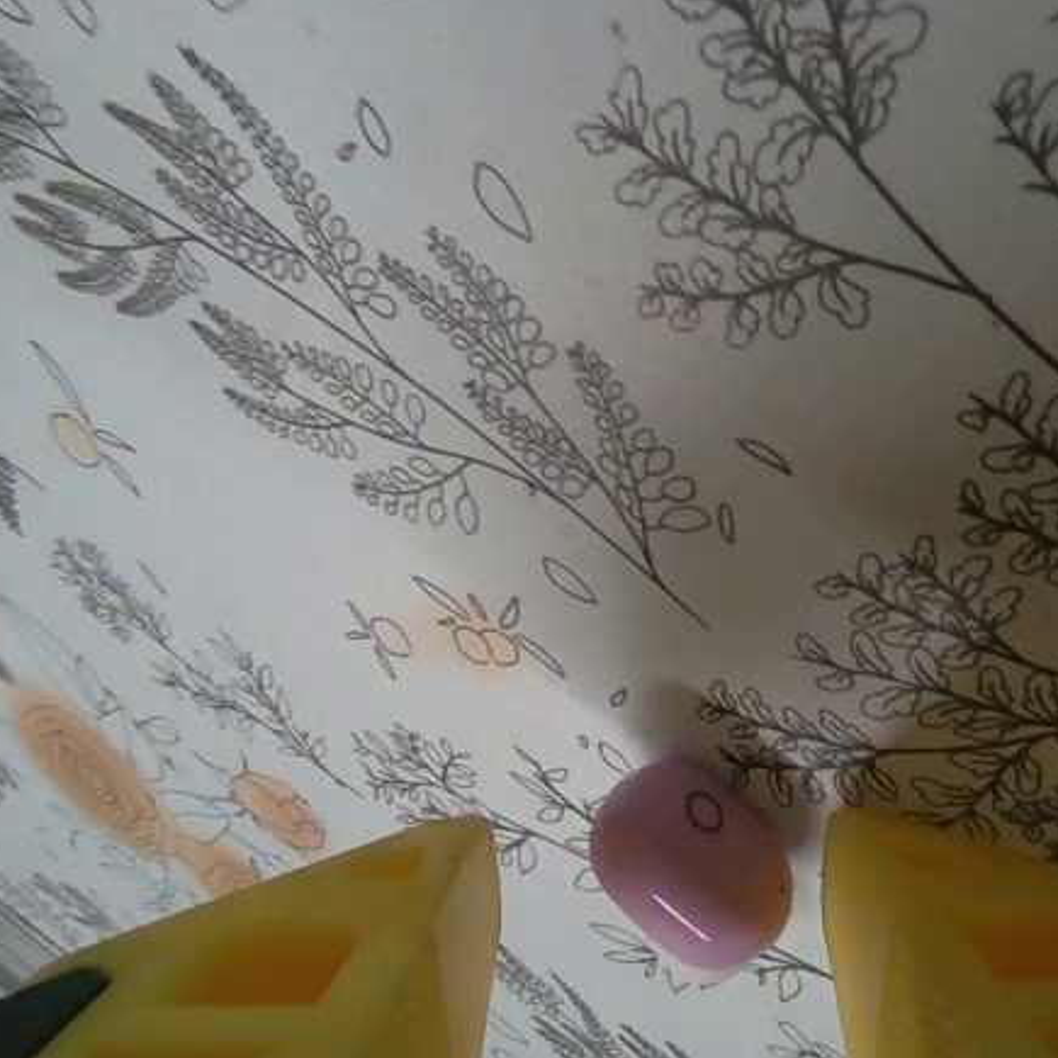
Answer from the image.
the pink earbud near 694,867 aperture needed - 0.9 inches
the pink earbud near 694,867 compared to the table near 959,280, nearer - the table
